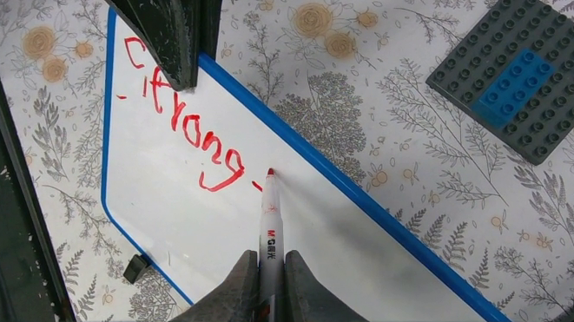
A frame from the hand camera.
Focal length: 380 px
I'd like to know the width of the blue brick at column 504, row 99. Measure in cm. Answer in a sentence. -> Side to side, the width of the blue brick at column 504, row 99 is about 3.1 cm.
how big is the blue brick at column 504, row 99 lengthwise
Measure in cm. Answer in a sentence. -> The true length of the blue brick at column 504, row 99, not its pixel size, is 7.1 cm.
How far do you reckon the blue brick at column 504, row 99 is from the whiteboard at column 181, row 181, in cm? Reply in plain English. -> Straight-line distance, the blue brick at column 504, row 99 to the whiteboard at column 181, row 181: 28.1 cm.
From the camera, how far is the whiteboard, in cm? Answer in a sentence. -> The whiteboard is at a depth of 24.6 cm.
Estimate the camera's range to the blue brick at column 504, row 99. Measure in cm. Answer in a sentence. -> Measured from the camera, the blue brick at column 504, row 99 is 32.1 cm away.
